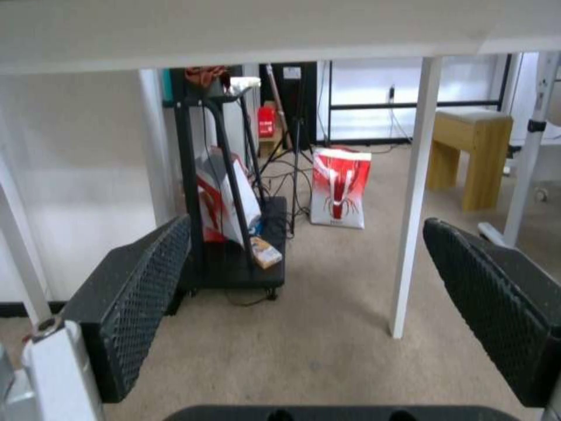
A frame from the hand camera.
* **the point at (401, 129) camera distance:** 289.3 cm
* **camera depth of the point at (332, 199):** 149.6 cm
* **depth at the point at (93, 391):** 6.1 cm
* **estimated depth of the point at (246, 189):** 119.3 cm
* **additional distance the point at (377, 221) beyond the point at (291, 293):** 46.7 cm
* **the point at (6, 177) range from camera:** 89.1 cm
